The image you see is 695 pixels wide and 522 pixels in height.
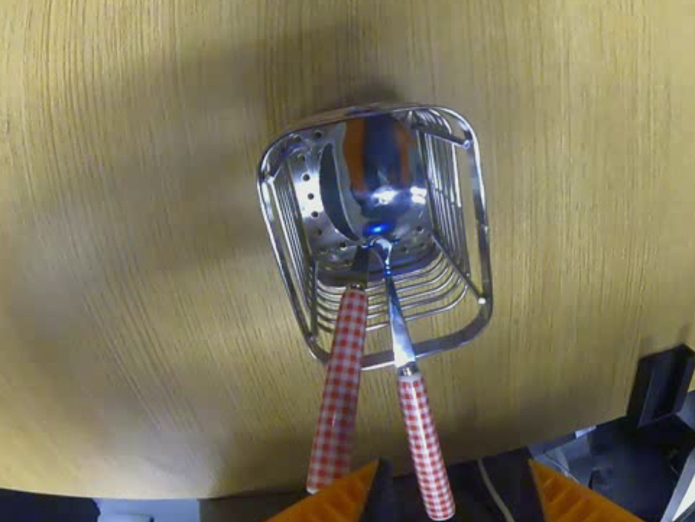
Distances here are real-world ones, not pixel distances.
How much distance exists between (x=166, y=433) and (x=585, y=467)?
3.034 feet

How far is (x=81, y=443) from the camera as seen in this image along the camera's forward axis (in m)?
0.317

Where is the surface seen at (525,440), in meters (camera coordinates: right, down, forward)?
(0.148, 0.181, 0.365)

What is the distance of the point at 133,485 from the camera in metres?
0.340

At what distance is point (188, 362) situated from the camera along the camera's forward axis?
29.5 cm

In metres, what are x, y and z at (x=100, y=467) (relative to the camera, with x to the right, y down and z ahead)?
(-0.225, 0.191, 0.329)

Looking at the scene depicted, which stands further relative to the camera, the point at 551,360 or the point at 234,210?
the point at 551,360

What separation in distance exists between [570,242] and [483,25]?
168 mm

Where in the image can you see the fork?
[419,417]

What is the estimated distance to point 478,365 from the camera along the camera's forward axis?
0.320 m

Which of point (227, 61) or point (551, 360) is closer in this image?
point (227, 61)

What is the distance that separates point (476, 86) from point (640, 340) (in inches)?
10.67

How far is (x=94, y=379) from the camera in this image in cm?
29.4

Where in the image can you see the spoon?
[341,375]

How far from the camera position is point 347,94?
0.780 feet

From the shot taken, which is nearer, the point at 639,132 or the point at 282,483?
the point at 639,132

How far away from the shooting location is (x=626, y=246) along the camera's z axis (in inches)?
11.46

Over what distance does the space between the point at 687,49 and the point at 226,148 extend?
0.303 m

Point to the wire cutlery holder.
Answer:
(421, 300)

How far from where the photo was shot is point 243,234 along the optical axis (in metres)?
0.264
